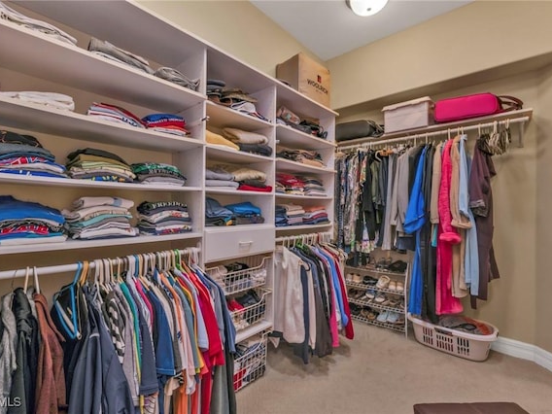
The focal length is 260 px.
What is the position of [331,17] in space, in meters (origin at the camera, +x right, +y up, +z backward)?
(0.49, 1.70, -2.36)

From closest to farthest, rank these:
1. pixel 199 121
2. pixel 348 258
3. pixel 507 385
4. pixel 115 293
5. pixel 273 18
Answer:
pixel 115 293 < pixel 199 121 < pixel 507 385 < pixel 273 18 < pixel 348 258

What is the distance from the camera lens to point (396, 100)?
9.27ft

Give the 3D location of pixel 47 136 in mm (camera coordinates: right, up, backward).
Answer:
(-1144, 350, -1252)

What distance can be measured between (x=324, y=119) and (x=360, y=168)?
623 millimetres

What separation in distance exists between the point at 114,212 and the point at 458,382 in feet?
8.23

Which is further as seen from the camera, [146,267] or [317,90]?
[317,90]

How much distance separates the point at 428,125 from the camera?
2456 millimetres

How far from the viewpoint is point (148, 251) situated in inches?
62.8

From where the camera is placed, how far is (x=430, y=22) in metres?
2.45

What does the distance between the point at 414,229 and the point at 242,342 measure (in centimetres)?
170

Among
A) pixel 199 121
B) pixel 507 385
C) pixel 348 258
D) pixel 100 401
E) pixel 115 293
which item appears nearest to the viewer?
pixel 100 401

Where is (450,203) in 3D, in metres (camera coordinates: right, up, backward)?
(1.40, 0.03, -2.17)

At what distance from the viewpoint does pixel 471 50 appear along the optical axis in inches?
88.9

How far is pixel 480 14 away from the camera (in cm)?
220

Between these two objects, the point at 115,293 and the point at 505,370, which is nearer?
the point at 115,293

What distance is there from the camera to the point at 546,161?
218 cm

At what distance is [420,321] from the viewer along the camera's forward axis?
2412 mm

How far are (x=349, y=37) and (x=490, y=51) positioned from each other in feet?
3.91

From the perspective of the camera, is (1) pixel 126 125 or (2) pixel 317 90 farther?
(2) pixel 317 90

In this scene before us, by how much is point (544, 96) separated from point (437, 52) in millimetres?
891

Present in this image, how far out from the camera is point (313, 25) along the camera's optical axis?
97.5 inches

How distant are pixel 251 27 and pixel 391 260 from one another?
265 centimetres
